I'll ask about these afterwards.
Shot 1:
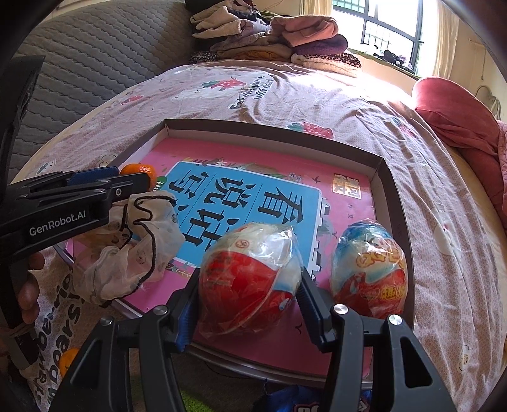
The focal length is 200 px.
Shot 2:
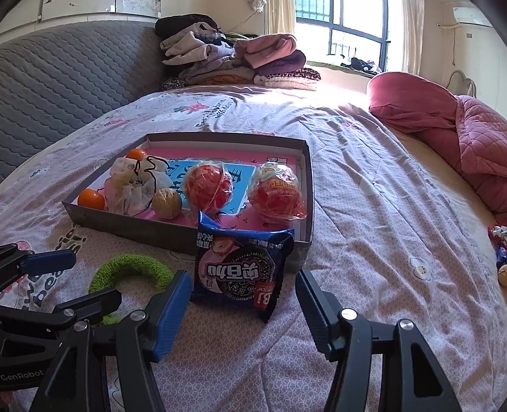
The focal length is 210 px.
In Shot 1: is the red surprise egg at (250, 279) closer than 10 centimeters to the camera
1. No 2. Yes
2

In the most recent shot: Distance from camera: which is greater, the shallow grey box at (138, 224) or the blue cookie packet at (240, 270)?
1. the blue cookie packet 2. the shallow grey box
2

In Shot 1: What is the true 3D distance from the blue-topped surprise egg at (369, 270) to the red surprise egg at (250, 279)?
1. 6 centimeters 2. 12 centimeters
1

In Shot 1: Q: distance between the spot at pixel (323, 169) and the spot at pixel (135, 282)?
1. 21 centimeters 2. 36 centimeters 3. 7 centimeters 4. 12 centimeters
1

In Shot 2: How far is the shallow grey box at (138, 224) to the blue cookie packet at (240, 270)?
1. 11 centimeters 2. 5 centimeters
1

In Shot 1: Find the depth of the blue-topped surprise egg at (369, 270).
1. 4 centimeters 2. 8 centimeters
2

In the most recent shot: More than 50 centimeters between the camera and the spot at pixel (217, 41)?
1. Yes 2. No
1

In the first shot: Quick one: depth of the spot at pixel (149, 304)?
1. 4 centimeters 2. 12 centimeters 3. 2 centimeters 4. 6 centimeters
2

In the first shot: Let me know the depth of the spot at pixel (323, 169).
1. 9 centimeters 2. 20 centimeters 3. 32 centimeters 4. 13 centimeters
2

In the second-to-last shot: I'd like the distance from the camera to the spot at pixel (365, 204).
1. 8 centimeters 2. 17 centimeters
2

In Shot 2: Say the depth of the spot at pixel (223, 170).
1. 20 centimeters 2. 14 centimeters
1

